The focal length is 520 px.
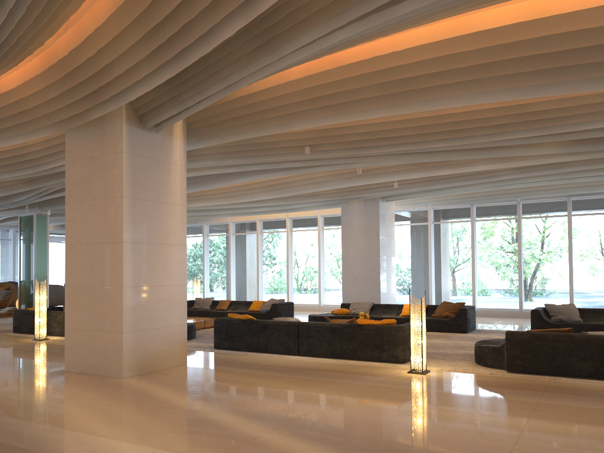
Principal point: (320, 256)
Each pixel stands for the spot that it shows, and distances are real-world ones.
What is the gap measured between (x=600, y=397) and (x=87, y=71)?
697cm

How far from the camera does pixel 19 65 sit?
6501 mm

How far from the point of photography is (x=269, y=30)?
5.00 metres

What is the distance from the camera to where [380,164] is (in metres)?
10.2

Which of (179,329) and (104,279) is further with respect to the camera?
(179,329)

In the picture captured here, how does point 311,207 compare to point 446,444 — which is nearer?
point 446,444

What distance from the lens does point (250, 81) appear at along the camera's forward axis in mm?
5701

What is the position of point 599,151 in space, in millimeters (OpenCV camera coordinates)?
(5184, -1944, 9703)

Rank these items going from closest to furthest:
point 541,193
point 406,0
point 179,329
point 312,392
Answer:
point 406,0, point 312,392, point 179,329, point 541,193

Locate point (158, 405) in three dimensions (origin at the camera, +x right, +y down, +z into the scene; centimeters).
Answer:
(-175, 162, 568)

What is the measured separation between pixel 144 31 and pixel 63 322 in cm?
877

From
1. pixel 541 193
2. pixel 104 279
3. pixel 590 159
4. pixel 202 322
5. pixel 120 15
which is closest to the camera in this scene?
pixel 120 15

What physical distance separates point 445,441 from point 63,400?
168 inches

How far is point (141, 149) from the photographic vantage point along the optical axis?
24.7ft

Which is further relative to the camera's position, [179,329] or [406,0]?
[179,329]

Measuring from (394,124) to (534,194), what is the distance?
8.22 meters

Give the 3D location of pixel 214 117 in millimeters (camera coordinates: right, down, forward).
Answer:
(-1626, -2139, 8047)

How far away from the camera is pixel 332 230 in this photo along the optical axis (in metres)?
19.0

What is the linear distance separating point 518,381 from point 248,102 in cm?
525

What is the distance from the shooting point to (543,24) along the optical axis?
17.7 ft

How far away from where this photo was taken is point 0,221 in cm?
2141

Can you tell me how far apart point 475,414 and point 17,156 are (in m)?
9.77

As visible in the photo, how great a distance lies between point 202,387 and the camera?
654cm
